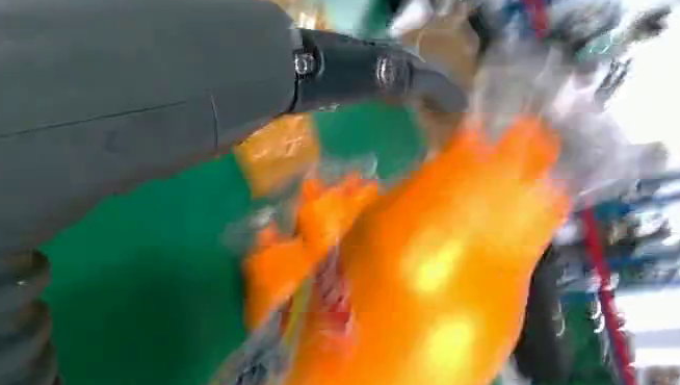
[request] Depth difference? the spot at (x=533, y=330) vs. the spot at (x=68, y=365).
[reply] 29.1 inches
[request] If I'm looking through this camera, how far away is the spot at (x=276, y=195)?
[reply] 18.6 inches
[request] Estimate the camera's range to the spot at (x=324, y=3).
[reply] 26.7 inches
